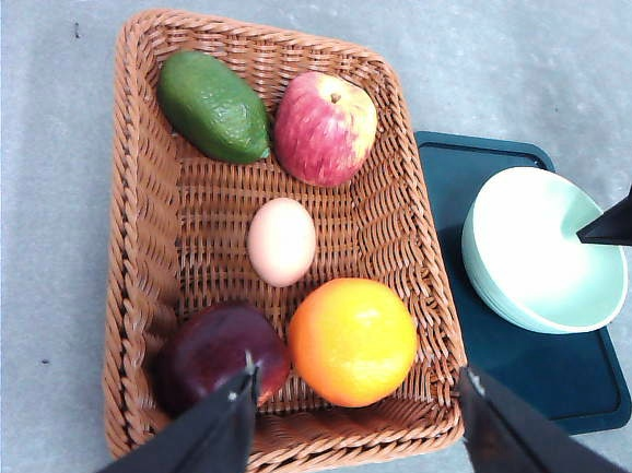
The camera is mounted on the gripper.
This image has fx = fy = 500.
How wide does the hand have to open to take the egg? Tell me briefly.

It's about 43 millimetres across.

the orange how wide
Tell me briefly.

Looks like 74 millimetres.

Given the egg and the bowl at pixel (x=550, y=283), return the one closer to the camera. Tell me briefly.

The egg is in front.

